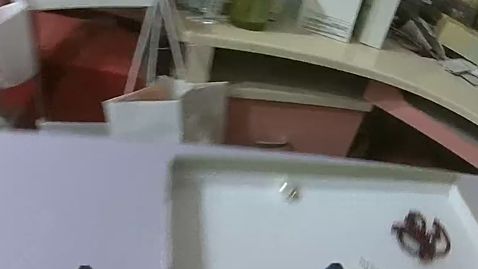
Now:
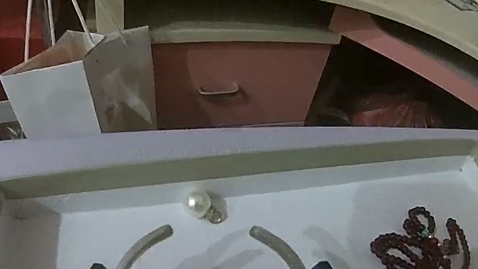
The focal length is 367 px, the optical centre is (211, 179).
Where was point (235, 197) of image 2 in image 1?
[307, 191]
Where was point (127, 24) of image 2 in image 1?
[211, 78]
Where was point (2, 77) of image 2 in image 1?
[106, 103]
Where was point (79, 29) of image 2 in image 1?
[174, 76]
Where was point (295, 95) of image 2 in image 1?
[332, 152]
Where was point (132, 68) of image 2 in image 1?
[208, 114]
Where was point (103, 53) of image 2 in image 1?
[191, 99]
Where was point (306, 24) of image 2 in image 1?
[345, 93]
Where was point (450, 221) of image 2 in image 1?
[437, 222]
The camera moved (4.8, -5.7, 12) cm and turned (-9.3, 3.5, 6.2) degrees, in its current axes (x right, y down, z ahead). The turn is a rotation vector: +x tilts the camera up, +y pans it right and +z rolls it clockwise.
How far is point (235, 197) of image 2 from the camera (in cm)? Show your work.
Same point in image 1: (307, 191)
Lens distortion: small
With the camera's turn undone = (307, 191) rotated by (9.3, -3.5, -6.2) degrees = (282, 122)
Parallax in y = 122 − 197 = -75 px
Pixels from centre = 122 − 179 = -57 px
Depth = (focal length × move down − pixels from centre × move ahead) / parallax = (367 × (-5.7) − (-57) × 12) / (-75) = (-2091.9 − (-684)) / (-75) = -1407.9 / (-75) = 18.8 cm
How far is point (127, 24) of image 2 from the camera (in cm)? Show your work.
Same point in image 1: (211, 78)
Lens distortion: too large to triangulate
Depth by eye ≈ 45.9 cm
